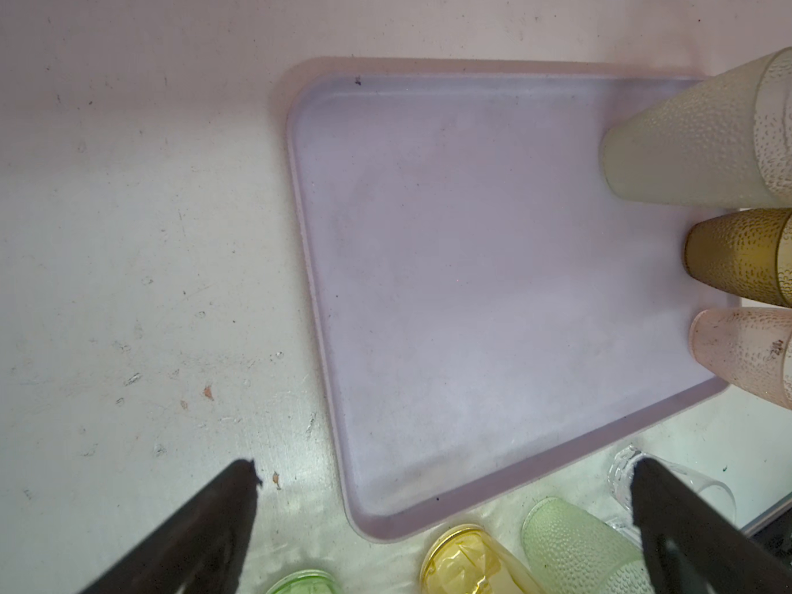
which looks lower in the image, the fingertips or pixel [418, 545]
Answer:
Pixel [418, 545]
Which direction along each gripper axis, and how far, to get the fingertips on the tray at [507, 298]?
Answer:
Right by 4.7 cm, down by 5.7 cm, forward by 17.6 cm
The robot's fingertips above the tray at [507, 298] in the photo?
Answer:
No
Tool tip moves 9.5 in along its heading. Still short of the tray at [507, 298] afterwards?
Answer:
No
